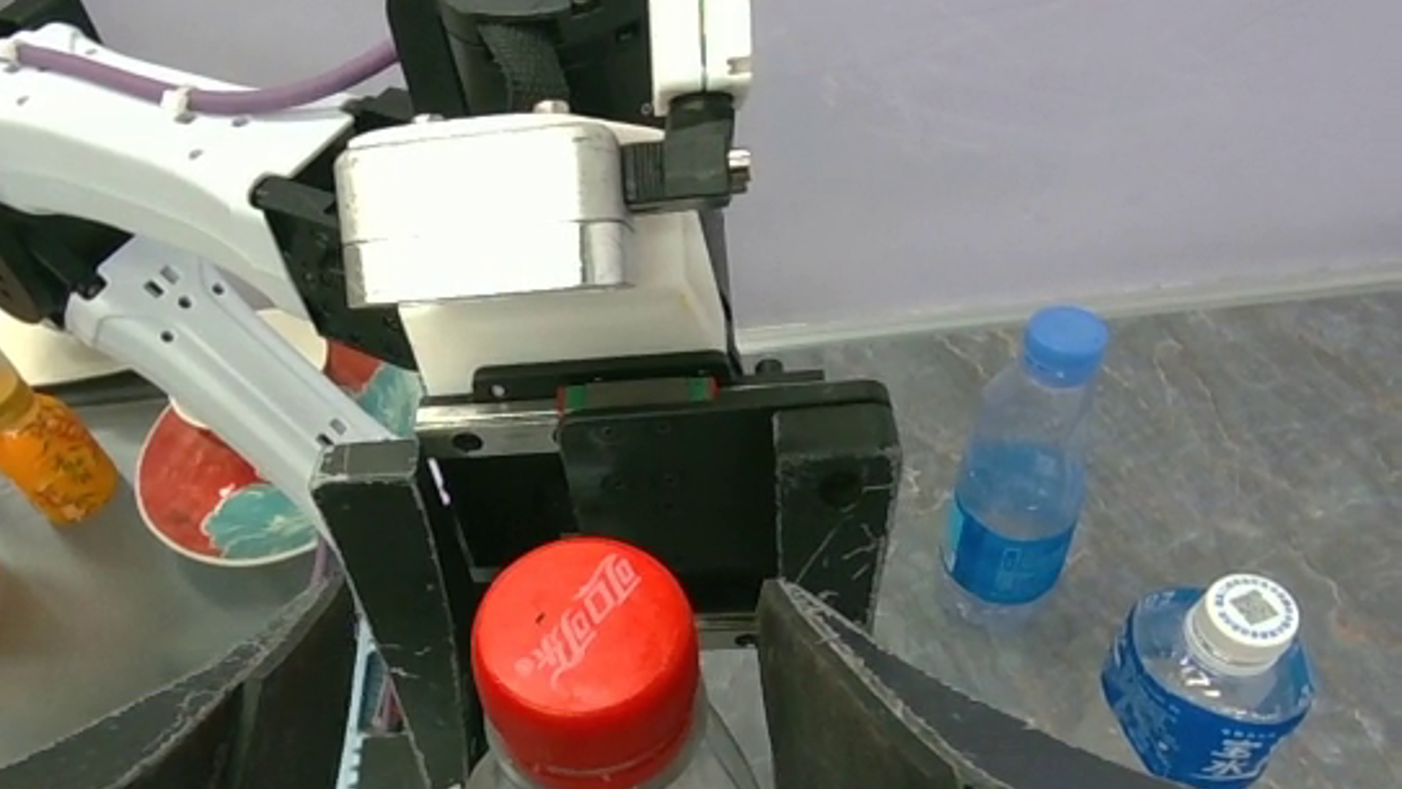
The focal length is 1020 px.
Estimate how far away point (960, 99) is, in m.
0.672
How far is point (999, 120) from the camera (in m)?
0.684
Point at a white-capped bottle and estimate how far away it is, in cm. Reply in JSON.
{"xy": [1204, 673], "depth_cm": 37.0}
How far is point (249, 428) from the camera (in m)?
0.482
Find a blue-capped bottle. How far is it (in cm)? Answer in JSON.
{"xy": [1015, 492], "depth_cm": 48.9}
